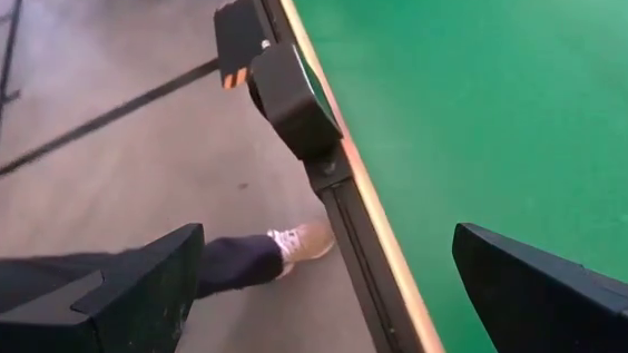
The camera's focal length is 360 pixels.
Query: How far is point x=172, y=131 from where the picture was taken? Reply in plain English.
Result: I'd estimate 1502 mm.
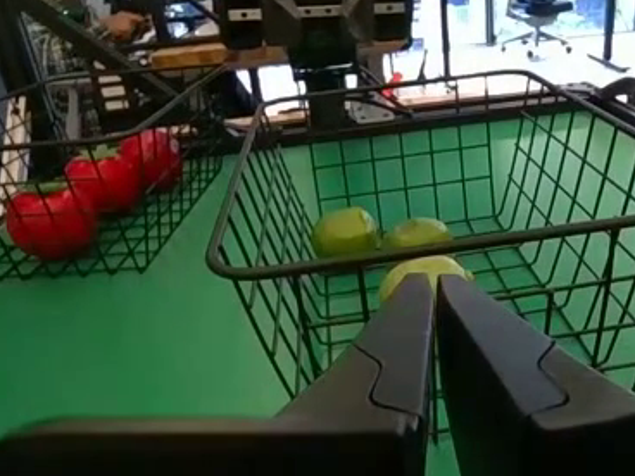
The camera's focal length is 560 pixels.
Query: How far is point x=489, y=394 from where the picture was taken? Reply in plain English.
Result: I'd estimate 67 mm.
